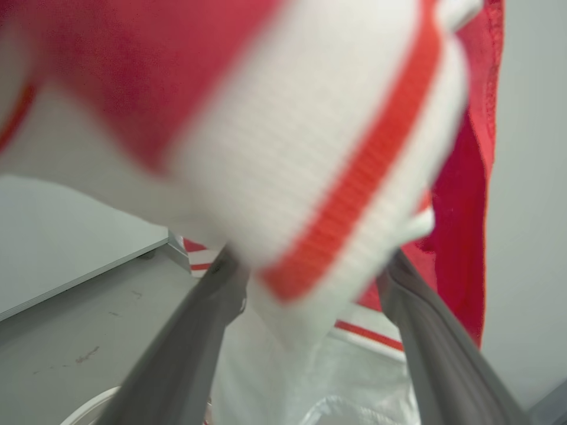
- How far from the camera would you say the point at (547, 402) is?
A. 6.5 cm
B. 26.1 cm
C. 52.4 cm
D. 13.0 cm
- C
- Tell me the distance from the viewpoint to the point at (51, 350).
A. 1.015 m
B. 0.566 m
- B
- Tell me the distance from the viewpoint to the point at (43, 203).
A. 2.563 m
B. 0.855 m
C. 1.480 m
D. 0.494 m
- D
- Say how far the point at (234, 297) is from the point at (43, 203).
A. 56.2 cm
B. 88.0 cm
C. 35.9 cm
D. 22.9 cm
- A
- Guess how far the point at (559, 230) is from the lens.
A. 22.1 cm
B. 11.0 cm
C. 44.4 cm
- C
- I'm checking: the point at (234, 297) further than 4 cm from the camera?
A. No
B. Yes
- B
